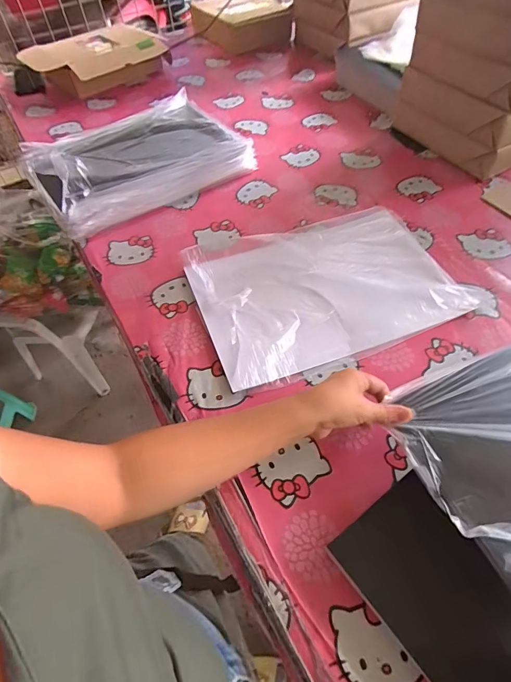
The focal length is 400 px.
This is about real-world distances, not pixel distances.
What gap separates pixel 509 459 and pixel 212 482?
284 millimetres

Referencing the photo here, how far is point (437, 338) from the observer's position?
566mm

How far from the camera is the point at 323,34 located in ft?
3.613

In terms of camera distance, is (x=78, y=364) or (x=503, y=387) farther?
(x=78, y=364)

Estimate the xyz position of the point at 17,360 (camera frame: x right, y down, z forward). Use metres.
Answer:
(-0.915, 0.075, 1.544)

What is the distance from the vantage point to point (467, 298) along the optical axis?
0.579 metres

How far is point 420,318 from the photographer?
1.874 feet

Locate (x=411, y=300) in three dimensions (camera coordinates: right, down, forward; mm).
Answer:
(226, -59, 582)

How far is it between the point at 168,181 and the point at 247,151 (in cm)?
17.7

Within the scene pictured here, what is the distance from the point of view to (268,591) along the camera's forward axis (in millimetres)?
393

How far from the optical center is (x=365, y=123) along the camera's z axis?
0.919 metres

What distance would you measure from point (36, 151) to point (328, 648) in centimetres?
94.3

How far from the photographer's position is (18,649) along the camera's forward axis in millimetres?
155

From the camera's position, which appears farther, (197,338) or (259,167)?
(259,167)

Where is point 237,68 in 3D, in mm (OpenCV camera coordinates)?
(-52, -766, 1129)

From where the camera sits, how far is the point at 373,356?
0.552 m

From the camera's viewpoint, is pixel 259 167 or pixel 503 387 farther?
pixel 259 167

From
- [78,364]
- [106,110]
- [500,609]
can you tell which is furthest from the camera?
[78,364]

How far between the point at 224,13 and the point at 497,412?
1.209m

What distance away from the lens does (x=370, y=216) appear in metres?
0.720

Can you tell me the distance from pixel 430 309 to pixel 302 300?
7.22 inches

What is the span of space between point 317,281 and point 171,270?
240 mm

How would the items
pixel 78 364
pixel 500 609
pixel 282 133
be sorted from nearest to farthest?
pixel 500 609 < pixel 282 133 < pixel 78 364
